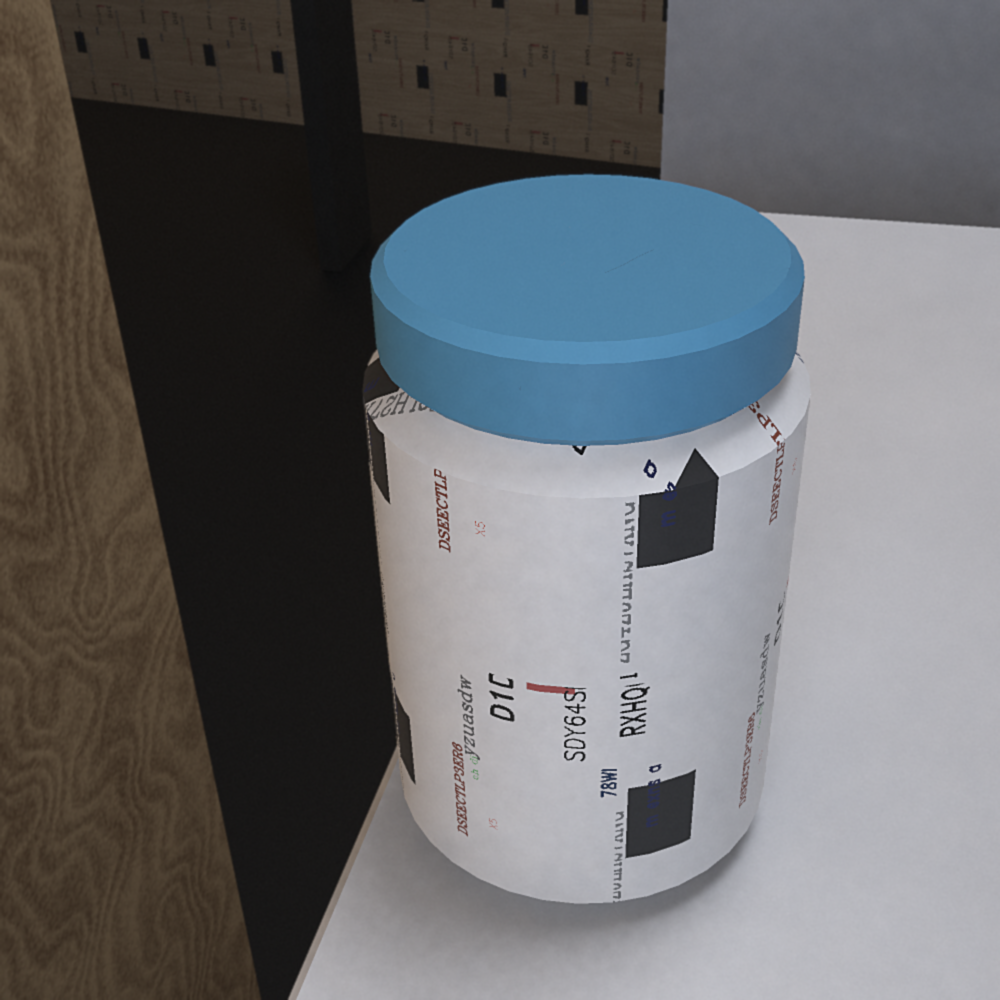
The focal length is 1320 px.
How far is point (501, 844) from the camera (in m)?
0.211
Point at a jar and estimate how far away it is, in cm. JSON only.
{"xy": [585, 523], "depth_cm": 17.2}
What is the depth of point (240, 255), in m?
2.476
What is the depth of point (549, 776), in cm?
19.9
